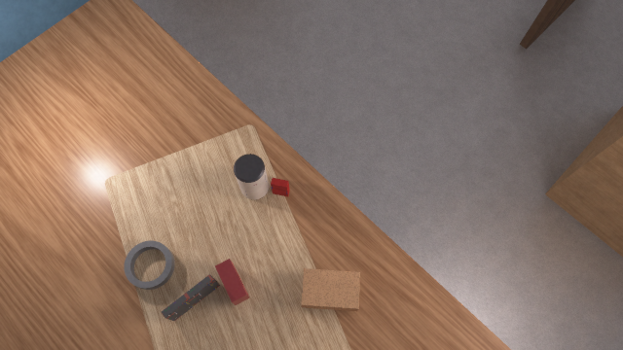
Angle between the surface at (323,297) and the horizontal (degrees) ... 0
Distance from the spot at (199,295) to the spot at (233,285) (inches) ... 2.8
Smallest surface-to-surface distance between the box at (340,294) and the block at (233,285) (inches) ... 4.4
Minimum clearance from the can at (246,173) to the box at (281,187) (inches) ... 0.4
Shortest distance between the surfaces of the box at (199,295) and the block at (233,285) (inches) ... 0.4
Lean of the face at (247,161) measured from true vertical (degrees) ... 90
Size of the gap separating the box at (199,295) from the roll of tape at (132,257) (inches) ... 2.5
